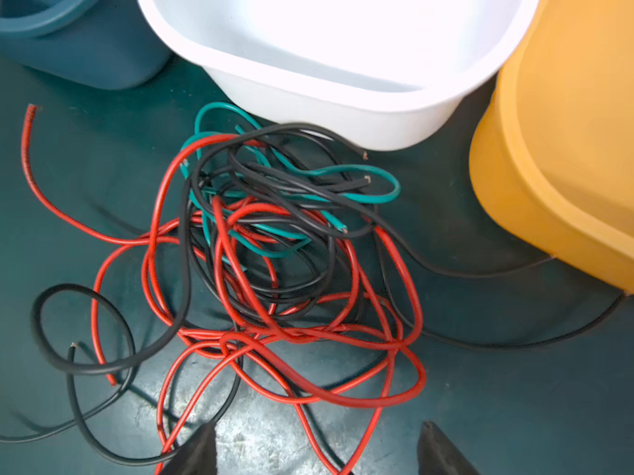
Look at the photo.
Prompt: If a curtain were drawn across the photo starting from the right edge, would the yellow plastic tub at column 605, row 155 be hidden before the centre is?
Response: Yes

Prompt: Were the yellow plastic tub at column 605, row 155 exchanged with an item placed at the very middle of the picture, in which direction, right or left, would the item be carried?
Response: Right

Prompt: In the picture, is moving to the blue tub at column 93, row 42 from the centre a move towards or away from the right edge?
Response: Away from

